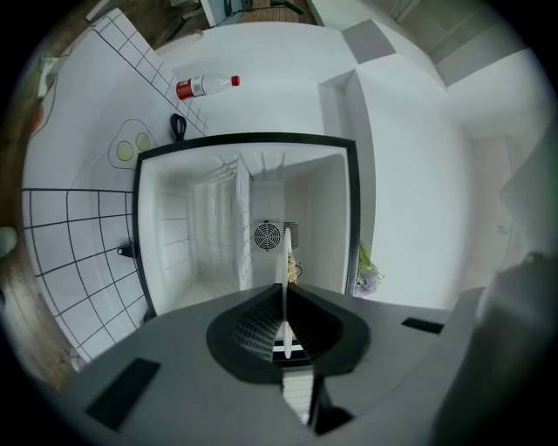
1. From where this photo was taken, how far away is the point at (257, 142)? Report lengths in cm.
19.5 cm
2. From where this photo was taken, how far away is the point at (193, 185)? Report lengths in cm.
36.6 cm
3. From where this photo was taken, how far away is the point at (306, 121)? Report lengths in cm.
51.9 cm
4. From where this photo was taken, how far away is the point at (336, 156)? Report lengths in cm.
21.6 cm
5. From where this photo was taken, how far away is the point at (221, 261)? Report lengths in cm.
40.3 cm
